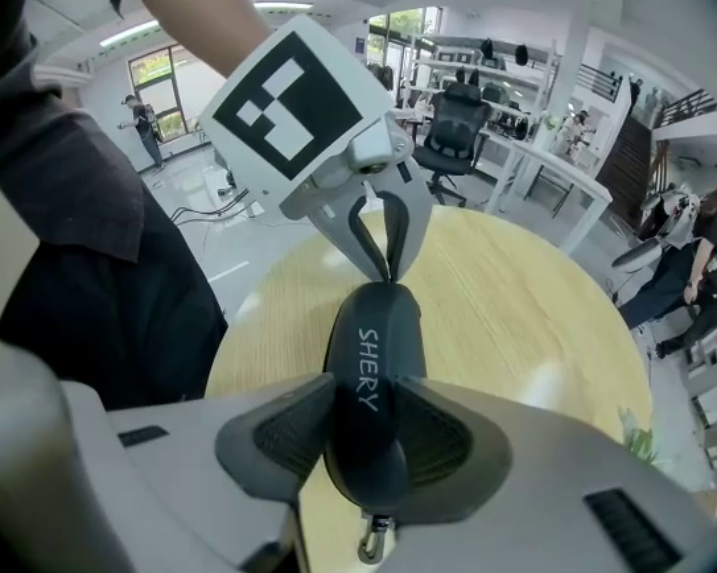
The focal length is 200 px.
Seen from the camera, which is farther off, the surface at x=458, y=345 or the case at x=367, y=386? surface at x=458, y=345
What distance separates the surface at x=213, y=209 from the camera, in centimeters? 174.0
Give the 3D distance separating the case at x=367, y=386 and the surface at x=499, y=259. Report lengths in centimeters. 27.2
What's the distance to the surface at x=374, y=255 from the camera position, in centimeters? 17.1
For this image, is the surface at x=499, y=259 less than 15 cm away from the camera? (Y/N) N
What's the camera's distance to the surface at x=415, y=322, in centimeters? 14.3
